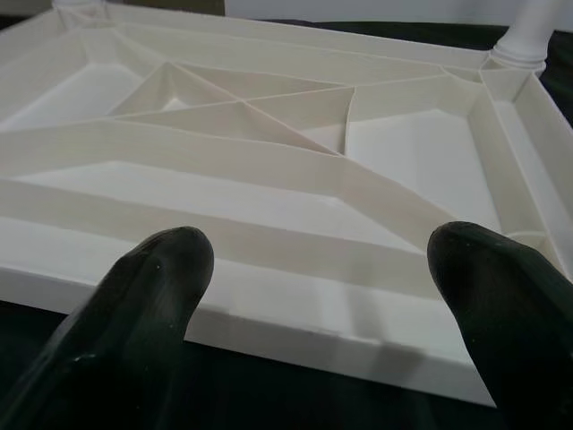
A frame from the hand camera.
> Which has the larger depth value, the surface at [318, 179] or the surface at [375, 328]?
The surface at [318, 179] is more distant.
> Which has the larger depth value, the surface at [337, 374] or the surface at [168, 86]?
The surface at [168, 86] is more distant.
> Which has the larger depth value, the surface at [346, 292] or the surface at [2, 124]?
The surface at [2, 124] is more distant.
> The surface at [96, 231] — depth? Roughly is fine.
Maybe 0.18 meters.
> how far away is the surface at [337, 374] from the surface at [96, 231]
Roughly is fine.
The distance is about 0.13 meters.
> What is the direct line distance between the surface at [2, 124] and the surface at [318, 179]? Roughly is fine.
Best guess: 0.22 meters.
